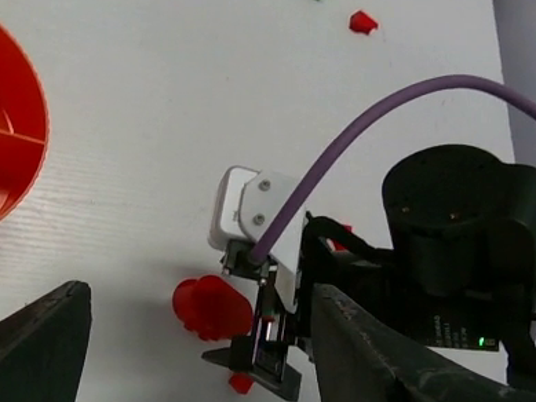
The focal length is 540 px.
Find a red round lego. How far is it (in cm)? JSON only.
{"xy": [211, 309], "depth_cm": 43.1}
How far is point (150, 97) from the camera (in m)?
0.472
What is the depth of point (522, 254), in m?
0.241
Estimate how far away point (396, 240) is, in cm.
26.6
